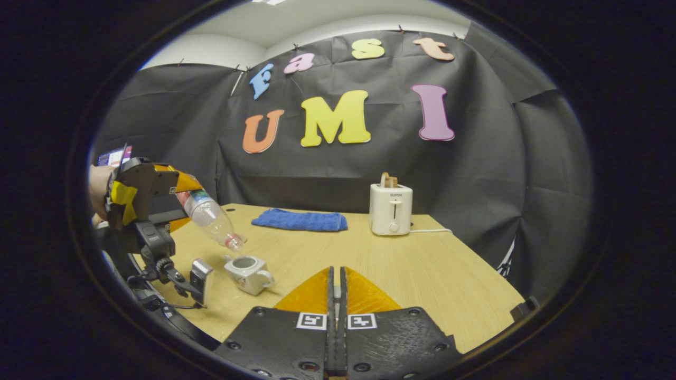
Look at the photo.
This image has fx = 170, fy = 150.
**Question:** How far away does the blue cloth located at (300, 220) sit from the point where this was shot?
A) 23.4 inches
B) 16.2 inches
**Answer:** A

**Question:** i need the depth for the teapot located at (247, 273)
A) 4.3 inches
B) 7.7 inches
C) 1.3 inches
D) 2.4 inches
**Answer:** B

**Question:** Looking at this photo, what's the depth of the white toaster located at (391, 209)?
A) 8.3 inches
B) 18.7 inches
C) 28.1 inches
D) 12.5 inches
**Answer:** B

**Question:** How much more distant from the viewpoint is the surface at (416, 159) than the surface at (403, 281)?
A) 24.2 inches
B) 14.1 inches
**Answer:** B

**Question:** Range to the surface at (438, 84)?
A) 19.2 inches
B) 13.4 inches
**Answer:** A

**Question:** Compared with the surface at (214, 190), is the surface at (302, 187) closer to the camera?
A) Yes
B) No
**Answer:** A

